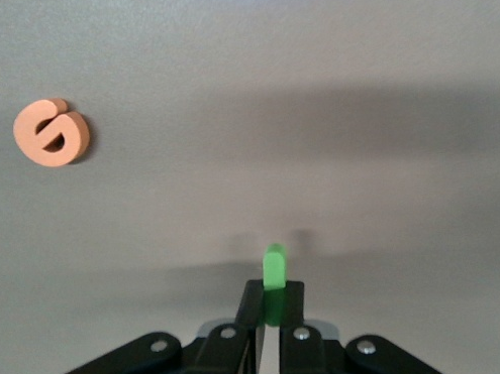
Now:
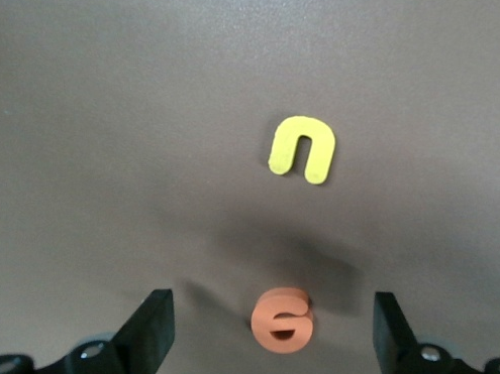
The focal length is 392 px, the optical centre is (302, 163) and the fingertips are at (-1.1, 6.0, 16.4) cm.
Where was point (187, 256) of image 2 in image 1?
out of view
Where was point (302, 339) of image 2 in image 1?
[72, 148]
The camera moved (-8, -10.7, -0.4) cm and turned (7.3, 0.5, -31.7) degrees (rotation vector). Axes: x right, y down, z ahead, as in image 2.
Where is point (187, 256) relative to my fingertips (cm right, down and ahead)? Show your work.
In image 1: out of view, so can't triangulate
Depth by eye ~ 16.6 cm
Right of the camera = (x - centre x) * depth / focal length = (187 - 302) * 16.6 / 392 = -4.9 cm
Down from the camera = (y - centre y) * depth / focal length = (256 - 163) * 16.6 / 392 = 3.9 cm
Offset = (right, down, depth) - fingertips = (-4.9, 3.9, 16.6) - (-1.1, 6.0, 16.4) = (-3.8, -2.1, 0.2) cm
Is that point where the fingertips would close? no
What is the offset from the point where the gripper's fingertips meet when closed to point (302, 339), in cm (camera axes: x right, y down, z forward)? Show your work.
In image 1: (72, 148)
Lens distortion: small
With the camera's turn undone = (72, 148) rotated by (-7.3, -0.5, 31.7) degrees = (100, 77)
Shift in y = 77 - 339 = -262 px
Pixels from centre = 77 - 163 = -86 px
Depth = (focal length * move down - pixels from centre * move ahead) / shift = (392 * (-10.7) - (-86) * (-0.4)) / (-262) = (-4194.4 - 34.4) / (-262) = -4228.8 / (-262) = 16.1 cm
Right of the camera = (x - centre x) * depth / focal length = (302 - 302) * 16.1 / 392 = 0.0 cm
Down from the camera = (y - centre y) * depth / focal length = (339 - 163) * 16.1 / 392 = 7.2 cm
Offset = (right, down, depth) - fingertips = (0.0, 7.2, 16.1) - (-1.1, 6.0, 16.4) = (1.1, 1.2, -0.3) cm
Is that point where the fingertips would close? maybe
